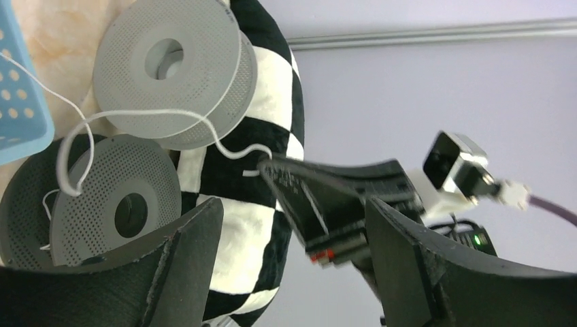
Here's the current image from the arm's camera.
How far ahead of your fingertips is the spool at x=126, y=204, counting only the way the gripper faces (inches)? Close to 4.5 inches.
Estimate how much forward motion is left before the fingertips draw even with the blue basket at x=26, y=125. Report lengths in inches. Around 3.9 inches to go.
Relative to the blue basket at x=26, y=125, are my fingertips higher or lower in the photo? The fingertips are lower in the photo.
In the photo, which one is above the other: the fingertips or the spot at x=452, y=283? In the photo, the fingertips are above the spot at x=452, y=283.
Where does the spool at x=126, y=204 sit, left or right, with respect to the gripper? Left.
